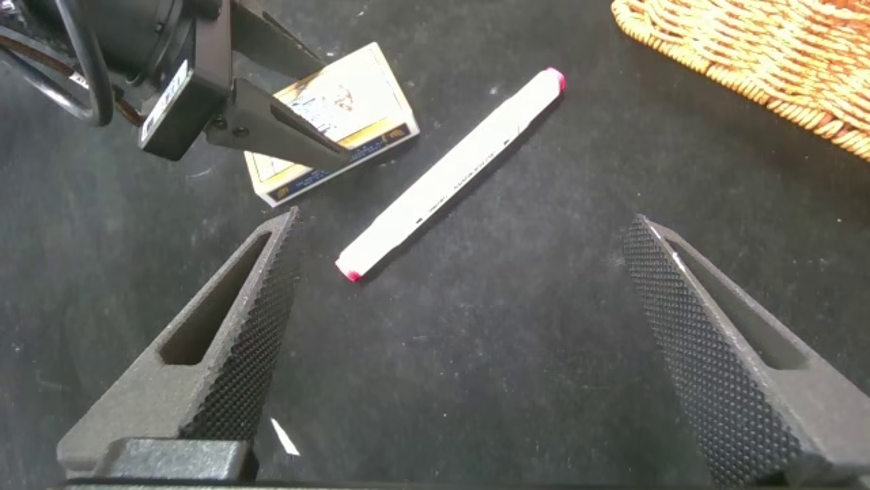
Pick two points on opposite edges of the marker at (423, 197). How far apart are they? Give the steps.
Real span: about 14.9 cm
Endpoints: (342, 272), (559, 74)
Span in the image = sqrt((559 - 342)^2 + (272 - 74)^2) = 294 px
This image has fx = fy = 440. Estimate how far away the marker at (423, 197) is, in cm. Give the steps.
Depth = focal length * real span / span in the image = 440 * 14.9 / 294 = 22.3 cm
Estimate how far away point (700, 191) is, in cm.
19.9
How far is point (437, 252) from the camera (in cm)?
21.9
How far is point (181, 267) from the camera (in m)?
0.253
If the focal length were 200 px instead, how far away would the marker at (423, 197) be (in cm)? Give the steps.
Depth = focal length * real span / span in the image = 200 * 14.9 / 294 = 10.1 cm
